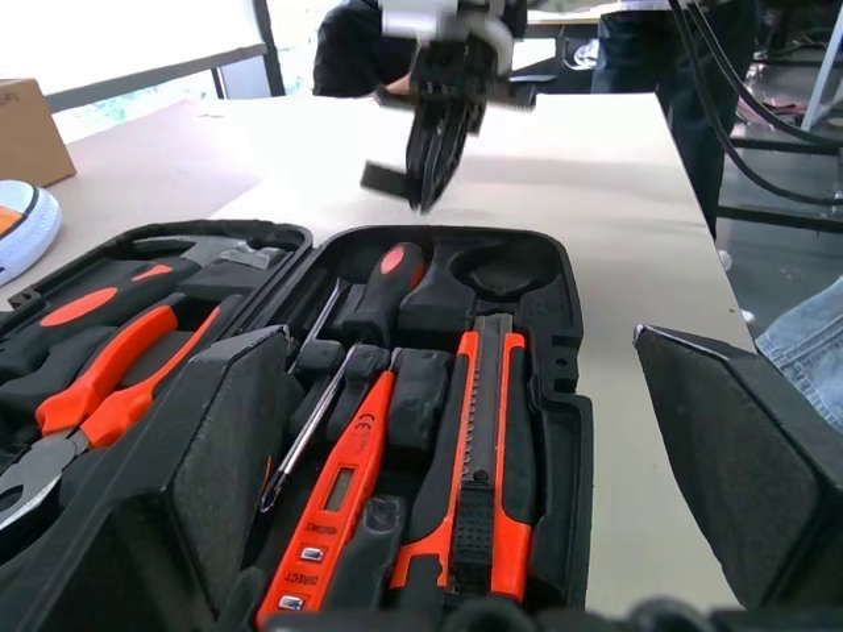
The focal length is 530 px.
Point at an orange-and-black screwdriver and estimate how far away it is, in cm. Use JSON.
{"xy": [469, 532], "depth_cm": 15.2}
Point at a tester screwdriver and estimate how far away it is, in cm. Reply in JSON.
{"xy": [399, 270], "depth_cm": 27.8}
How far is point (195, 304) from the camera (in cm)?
27.6
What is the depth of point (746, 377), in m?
0.072
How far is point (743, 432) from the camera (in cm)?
6.9
